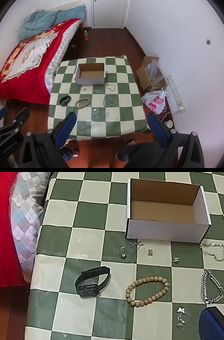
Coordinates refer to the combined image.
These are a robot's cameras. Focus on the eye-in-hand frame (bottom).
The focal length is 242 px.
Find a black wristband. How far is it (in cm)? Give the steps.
Position in the image: (92, 282)
Edges: (74, 287), (110, 278)
Apparent span = √((110 - 74)² + (287 - 278)²) = 37 px
Actual span ≈ 7.4 cm
Distance = focal length × actual span / apparent span = 242 × 7.4 / 37 = 48.4 cm
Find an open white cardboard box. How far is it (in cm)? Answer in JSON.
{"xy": [167, 211], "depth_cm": 57.9}
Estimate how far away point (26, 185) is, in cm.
62.0
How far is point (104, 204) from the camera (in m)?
0.596
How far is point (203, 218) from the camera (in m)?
0.506
